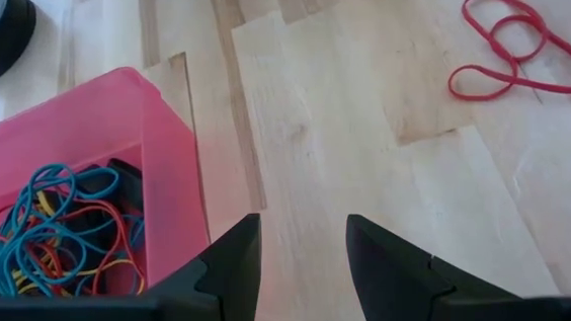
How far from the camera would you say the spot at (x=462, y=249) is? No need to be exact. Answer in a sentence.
The spot at (x=462, y=249) sits 170 mm from the camera.

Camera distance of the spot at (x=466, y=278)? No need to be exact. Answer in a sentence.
Seen from the camera, the spot at (x=466, y=278) lies at a depth of 65 mm.

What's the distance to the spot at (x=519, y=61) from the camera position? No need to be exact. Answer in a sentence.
The estimated depth of the spot at (x=519, y=61) from the camera is 192 mm.

